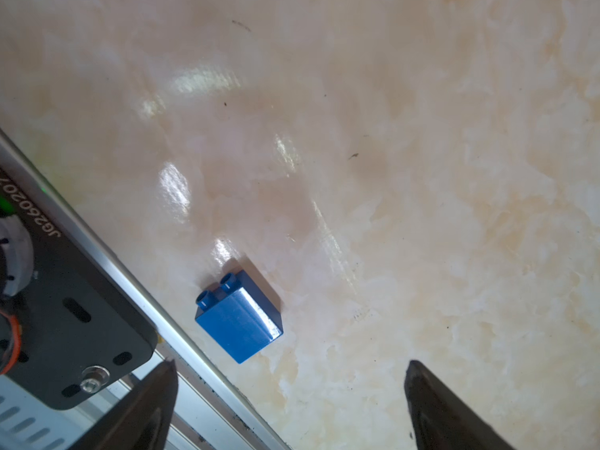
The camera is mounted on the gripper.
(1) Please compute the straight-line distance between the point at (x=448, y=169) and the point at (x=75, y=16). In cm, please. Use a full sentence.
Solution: Measured in 3D, the distance from the point at (x=448, y=169) to the point at (x=75, y=16) is 18.7 centimetres.
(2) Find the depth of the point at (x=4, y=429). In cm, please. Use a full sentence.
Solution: The estimated depth of the point at (x=4, y=429) from the camera is 15.6 centimetres.
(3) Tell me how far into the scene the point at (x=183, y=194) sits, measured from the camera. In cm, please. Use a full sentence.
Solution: The distance between the lens and the point at (x=183, y=194) is 13.1 centimetres.
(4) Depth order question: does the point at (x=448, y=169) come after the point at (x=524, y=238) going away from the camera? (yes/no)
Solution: no
